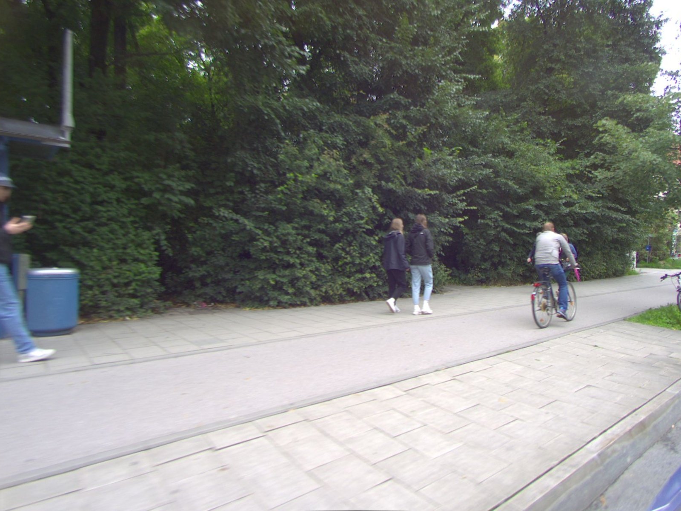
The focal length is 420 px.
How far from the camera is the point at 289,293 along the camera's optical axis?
8.55 metres

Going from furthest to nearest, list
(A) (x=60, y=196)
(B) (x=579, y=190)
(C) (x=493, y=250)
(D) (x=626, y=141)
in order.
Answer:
(B) (x=579, y=190)
(C) (x=493, y=250)
(D) (x=626, y=141)
(A) (x=60, y=196)

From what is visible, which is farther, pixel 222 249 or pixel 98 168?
pixel 222 249

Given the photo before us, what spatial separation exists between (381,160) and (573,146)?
10.4 m

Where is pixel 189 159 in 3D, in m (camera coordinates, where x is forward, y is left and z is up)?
(8.70, 3.06, 1.89)

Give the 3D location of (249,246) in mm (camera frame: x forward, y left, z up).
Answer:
(8310, 1769, 162)

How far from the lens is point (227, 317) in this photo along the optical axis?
7.04 metres

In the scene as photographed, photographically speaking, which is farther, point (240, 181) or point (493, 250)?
point (493, 250)

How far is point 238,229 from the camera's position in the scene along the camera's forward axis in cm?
832

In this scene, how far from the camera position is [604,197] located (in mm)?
16382

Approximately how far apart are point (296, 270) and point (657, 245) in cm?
3153

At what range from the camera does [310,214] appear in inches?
354

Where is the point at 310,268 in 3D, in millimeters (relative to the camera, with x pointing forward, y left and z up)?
(8584, 610, -251)

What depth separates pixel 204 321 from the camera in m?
6.77

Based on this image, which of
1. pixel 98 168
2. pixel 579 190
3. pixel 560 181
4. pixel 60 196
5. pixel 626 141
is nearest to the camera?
pixel 60 196

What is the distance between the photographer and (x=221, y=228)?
27.1ft

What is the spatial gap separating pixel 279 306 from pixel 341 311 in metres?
1.36

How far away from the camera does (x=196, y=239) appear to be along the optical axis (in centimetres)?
847

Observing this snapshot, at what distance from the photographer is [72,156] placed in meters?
6.79

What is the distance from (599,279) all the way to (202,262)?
15488mm

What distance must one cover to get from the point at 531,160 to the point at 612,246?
7.01 m

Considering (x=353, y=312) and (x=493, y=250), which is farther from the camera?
(x=493, y=250)

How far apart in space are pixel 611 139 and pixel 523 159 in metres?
5.25
